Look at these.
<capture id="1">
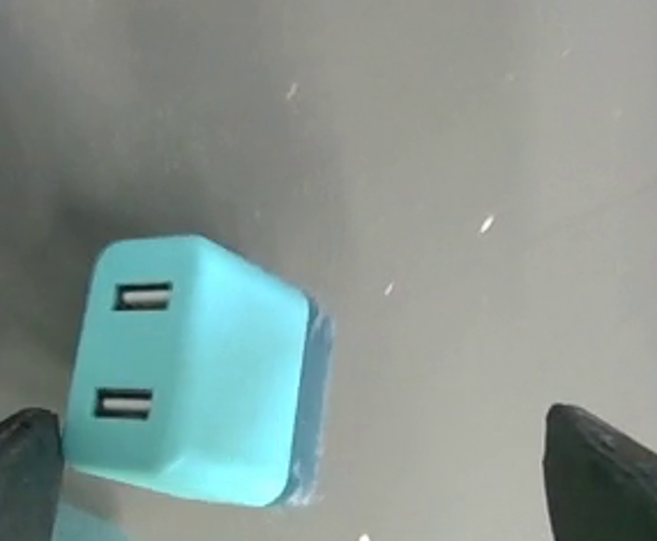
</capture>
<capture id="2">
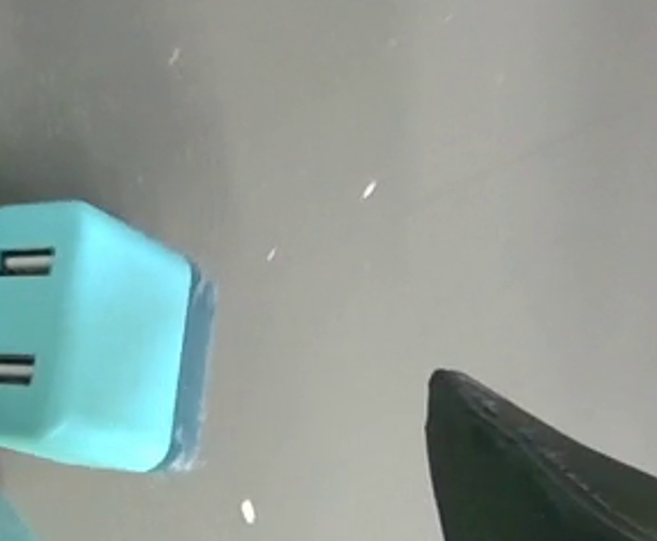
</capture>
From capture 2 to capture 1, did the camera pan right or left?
left
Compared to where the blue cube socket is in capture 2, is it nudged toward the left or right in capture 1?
right
